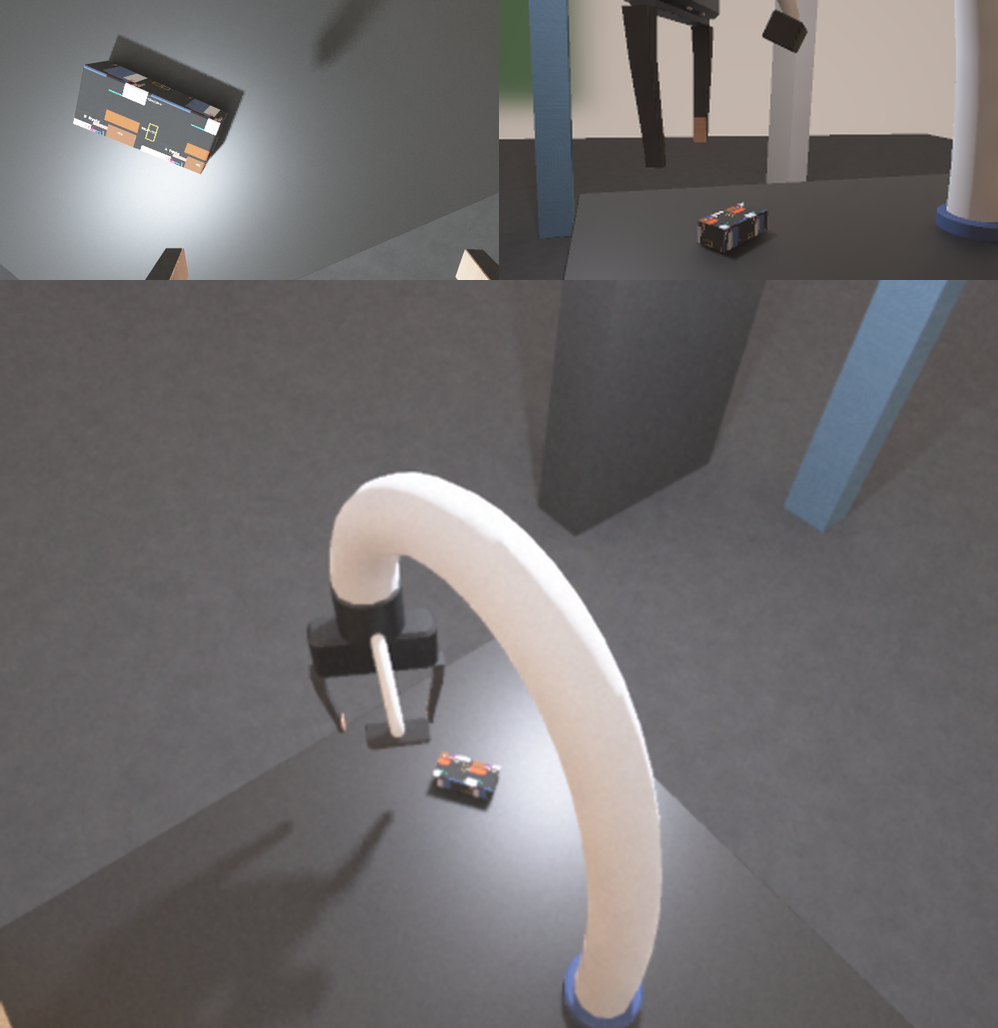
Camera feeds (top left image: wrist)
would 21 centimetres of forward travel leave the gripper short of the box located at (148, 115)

No

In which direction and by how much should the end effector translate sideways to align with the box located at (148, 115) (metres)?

Just about 0.096 metres left.

